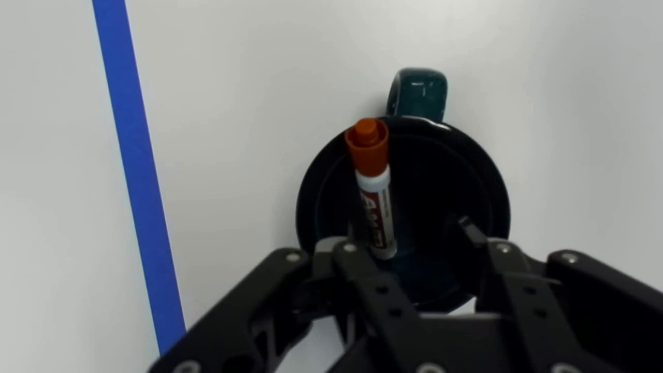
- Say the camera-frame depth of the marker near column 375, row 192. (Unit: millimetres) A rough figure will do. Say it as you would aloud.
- One hundred eighty-two millimetres.
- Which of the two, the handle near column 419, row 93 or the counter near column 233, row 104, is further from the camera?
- The counter.
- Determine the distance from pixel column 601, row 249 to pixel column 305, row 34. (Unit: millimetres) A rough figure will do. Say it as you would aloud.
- Two hundred fifty-nine millimetres.
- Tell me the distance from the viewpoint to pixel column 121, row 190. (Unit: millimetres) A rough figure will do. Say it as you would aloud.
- Two hundred eighty-one millimetres.
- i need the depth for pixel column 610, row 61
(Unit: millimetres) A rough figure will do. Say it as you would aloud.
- Two hundred sixty millimetres.
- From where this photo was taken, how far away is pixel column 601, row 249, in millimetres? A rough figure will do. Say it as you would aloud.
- Two hundred seventy millimetres.
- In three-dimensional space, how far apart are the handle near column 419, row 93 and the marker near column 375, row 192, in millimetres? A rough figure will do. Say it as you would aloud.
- Fifty-six millimetres.
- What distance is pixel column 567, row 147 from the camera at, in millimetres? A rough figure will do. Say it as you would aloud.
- Two hundred sixty-six millimetres.
